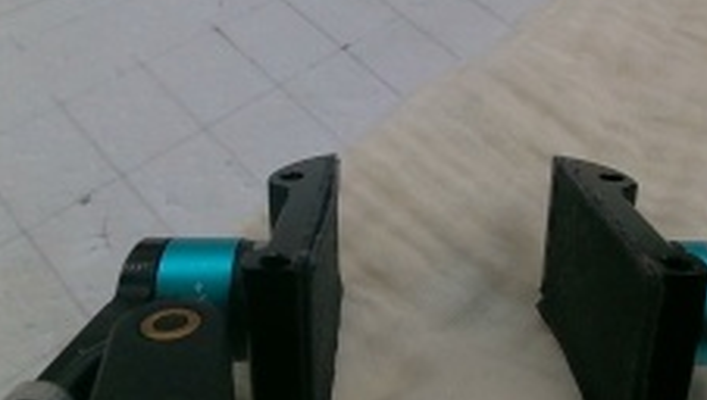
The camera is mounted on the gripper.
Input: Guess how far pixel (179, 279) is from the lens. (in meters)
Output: about 0.079 m
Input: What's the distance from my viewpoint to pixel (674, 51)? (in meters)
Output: about 0.161 m
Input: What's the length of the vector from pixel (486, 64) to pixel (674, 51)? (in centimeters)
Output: about 4.7 cm
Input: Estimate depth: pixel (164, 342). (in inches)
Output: about 2.6 in
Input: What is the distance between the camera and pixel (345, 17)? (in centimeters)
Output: about 16.9 cm
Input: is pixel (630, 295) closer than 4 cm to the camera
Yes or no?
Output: no
